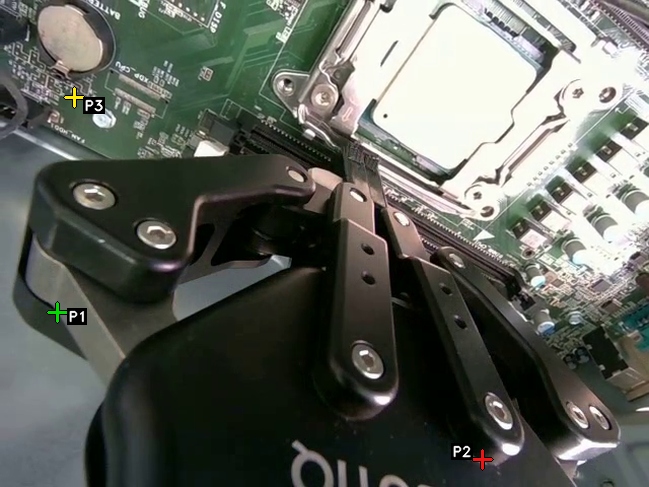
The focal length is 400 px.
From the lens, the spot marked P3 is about 14.6 centimeters away.
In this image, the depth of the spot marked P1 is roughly 8.0 centimeters.
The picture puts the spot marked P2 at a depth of 7.1 centimeters.
